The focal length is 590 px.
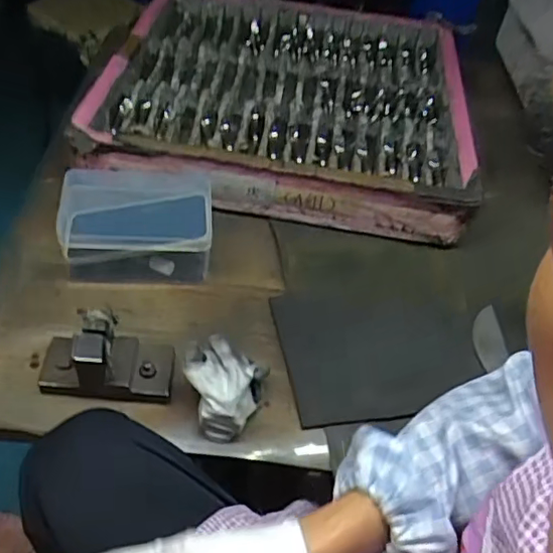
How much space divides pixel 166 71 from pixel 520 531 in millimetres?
992

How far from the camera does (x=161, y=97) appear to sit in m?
0.939

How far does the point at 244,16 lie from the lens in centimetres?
126.4

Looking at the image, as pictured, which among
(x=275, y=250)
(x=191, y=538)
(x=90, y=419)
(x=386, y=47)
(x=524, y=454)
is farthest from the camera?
(x=386, y=47)

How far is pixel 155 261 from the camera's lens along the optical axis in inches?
28.04

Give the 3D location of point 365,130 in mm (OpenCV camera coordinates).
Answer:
(133, -219, 921)

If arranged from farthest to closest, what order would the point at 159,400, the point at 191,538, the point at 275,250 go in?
the point at 275,250 → the point at 159,400 → the point at 191,538

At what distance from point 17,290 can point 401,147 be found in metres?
0.584

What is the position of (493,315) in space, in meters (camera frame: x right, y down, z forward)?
(0.272, 0.050, 0.763)

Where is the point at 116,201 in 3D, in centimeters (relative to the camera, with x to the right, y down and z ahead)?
(-20.2, -9.4, 74.5)

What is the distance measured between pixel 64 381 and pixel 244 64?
0.710 metres

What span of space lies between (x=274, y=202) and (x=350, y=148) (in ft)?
0.522

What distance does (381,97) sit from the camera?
3.468ft

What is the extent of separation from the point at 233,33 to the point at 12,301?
800 millimetres

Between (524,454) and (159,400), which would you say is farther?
(159,400)

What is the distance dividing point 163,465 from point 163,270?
29.5 centimetres

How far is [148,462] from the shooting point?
483 mm

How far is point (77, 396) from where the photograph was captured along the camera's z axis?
1.940 ft

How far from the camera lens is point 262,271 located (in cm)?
76.0

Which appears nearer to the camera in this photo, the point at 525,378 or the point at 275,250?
the point at 525,378

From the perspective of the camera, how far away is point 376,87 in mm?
1071

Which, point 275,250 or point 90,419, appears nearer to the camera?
point 90,419

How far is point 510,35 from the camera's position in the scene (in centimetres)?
130.4
